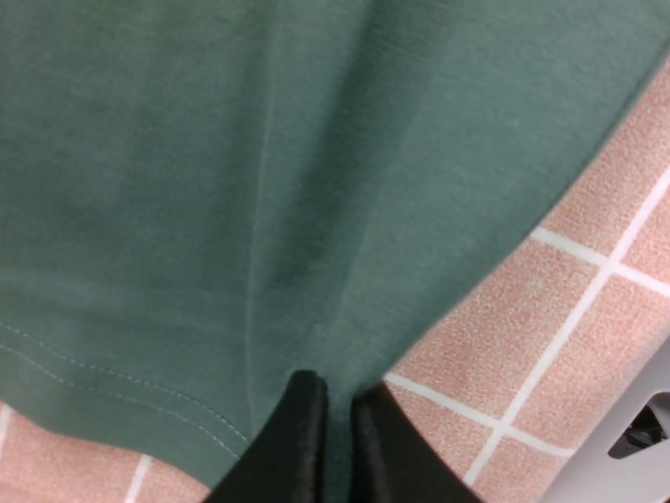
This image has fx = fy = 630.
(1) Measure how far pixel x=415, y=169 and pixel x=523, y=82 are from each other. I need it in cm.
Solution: around 2.6 cm
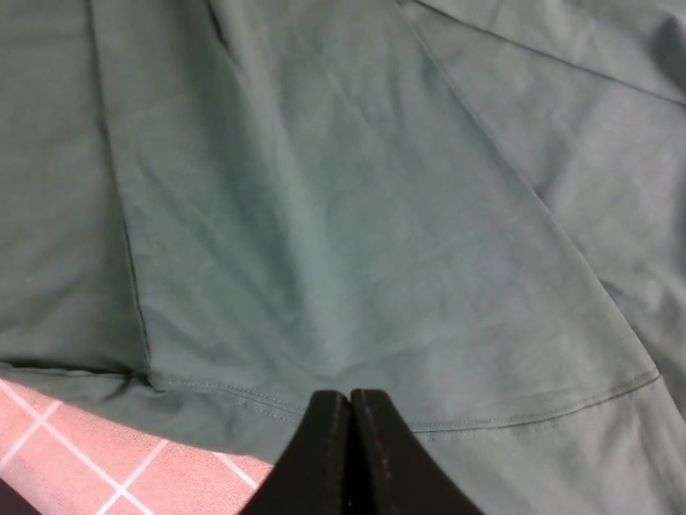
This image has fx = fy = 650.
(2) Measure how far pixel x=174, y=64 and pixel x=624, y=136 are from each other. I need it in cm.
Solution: around 22.4 cm
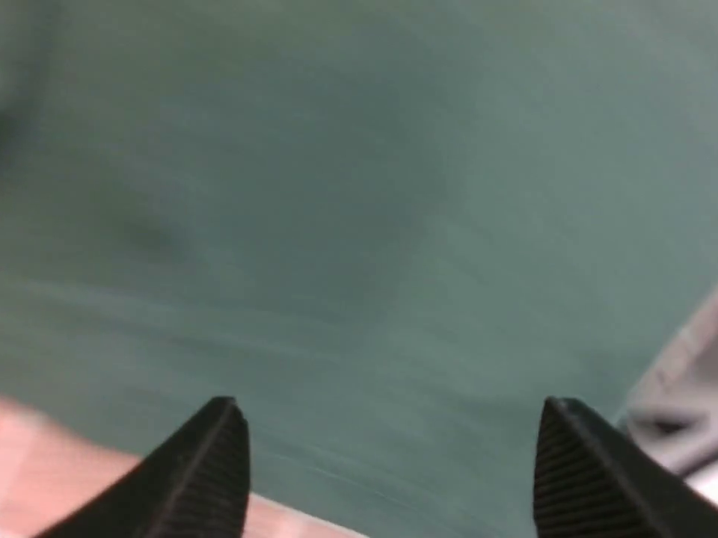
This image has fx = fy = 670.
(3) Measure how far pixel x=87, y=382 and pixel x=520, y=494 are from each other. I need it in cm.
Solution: around 11.8 cm
